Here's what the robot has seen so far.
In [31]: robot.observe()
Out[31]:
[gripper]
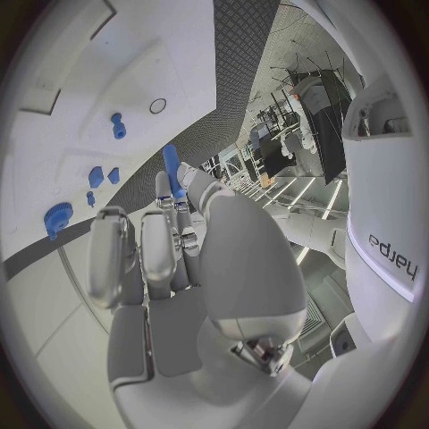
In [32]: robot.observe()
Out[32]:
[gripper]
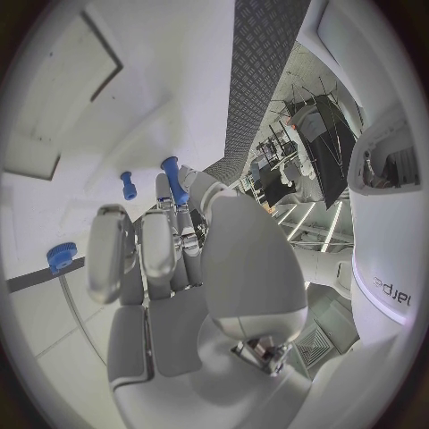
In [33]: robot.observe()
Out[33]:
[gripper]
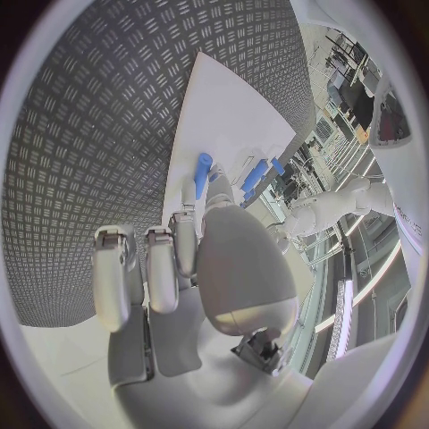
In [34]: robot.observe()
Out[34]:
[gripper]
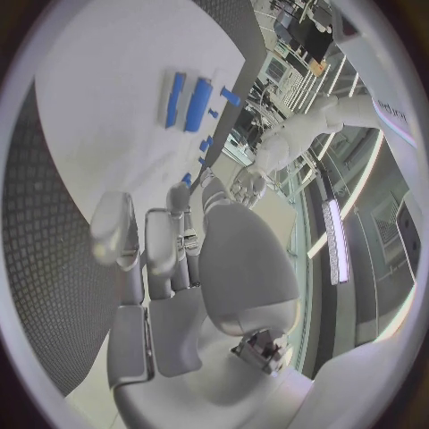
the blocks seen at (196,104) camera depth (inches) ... 5.3
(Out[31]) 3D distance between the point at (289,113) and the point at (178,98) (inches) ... 118.7
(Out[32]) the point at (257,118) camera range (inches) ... 6.6
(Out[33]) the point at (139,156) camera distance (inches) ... 3.1
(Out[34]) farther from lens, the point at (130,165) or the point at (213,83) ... point at (213,83)
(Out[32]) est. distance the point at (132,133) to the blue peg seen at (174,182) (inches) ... 2.5
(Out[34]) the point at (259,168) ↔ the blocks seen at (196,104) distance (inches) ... 10.3
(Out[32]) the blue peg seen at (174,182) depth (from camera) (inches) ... 5.0
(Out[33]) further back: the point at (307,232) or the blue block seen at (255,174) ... point at (307,232)
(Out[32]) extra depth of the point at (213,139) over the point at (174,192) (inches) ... 1.4
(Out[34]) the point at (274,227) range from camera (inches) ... 46.2
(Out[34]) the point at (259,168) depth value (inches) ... 13.2
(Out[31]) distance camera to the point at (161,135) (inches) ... 7.3
